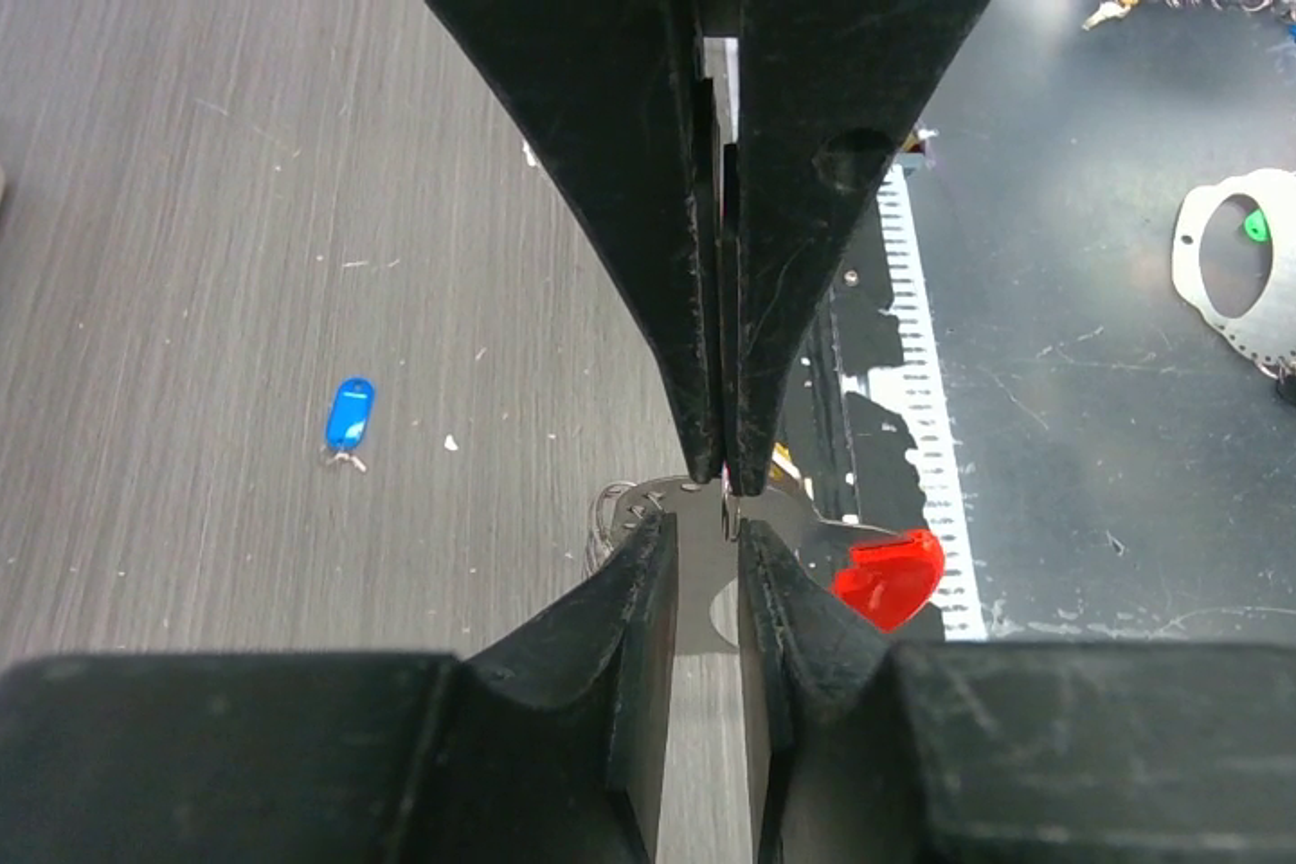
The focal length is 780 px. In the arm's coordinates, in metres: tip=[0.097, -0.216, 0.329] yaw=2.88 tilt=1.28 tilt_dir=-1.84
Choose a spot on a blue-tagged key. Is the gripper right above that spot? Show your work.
Blue-tagged key: at (350, 414)
Going straight down, the gripper lands at: (694, 690)
Offset right in the picture ≈ -0.218 m
Offset up in the picture ≈ 0.164 m
Picture right, in the arm's axes = (cos(yaw), sin(yaw)) = (cos(2.88), sin(2.88)) = (-0.966, 0.259)
Picture up, in the arm's axes = (-sin(yaw), cos(yaw)) = (-0.259, -0.966)
Move = offset right × picture right + offset up × picture up = -0.218 × (-0.966, 0.259) + 0.164 × (-0.259, -0.966) = (0.168, -0.215) m
Goal = tip + move = (0.097, -0.216) + (0.168, -0.215) = (0.265, -0.431) m
Length of the move = √(0.168² + (-0.215)²) = 0.273 m
Lined up (within 0.02 m)? 0.273 ≥ 0.02, so no
